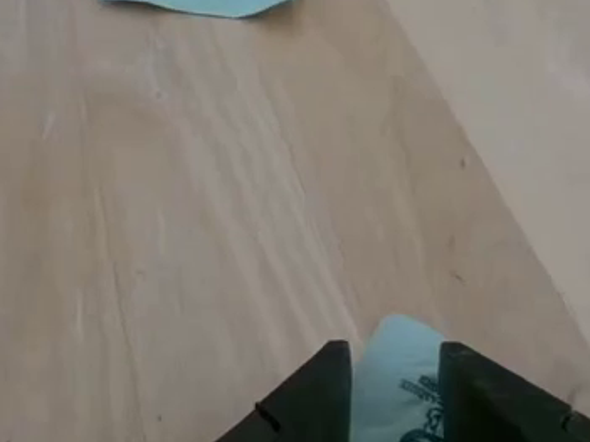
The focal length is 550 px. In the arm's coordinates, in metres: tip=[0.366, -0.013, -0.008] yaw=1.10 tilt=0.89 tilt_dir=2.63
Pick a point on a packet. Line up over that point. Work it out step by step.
Packet: at (390, 350)
Where the gripper would land: (390, 374)
Offset right in the image ≈ 0.000 m
Offset up in the image ≈ 0.004 m
Image right, in the arm's axes = (cos(yaw), sin(yaw)) = (cos(1.10), sin(1.10)) = (0.454, 0.891)
Image up, in the arm's axes = (-sin(yaw), cos(yaw)) = (-0.891, 0.454)
Move = offset right × image right + offset up × image up = 0.000 × (0.454, 0.891) + 0.004 × (-0.891, 0.454) = (-0.004, 0.002) m
Target = tip + move = (0.366, -0.013) + (-0.004, 0.002) = (0.362, -0.011) m
Length of the move = √((-0.004)² + 0.002²) = 0.004 m
Lined up before moving (within 0.02 m)? 0.004 < 0.02, so yes
